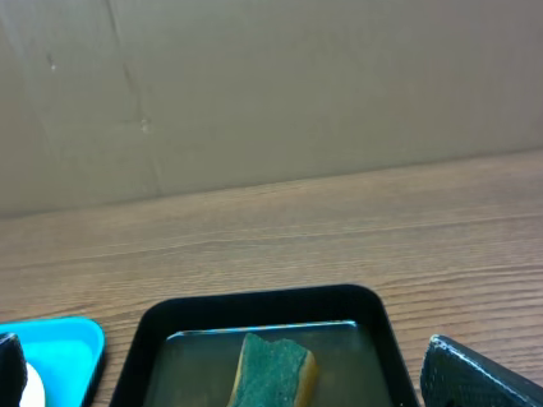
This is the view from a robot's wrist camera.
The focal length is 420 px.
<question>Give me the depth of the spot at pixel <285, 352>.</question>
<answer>Its depth is about 29 cm.</answer>
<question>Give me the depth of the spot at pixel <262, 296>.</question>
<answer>Its depth is about 34 cm.</answer>
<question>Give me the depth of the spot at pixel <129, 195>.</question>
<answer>Its depth is about 64 cm.</answer>
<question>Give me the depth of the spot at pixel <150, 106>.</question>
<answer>Its depth is about 57 cm.</answer>
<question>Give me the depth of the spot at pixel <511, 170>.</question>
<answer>Its depth is about 58 cm.</answer>
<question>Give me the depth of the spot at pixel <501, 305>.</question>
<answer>Its depth is about 36 cm.</answer>
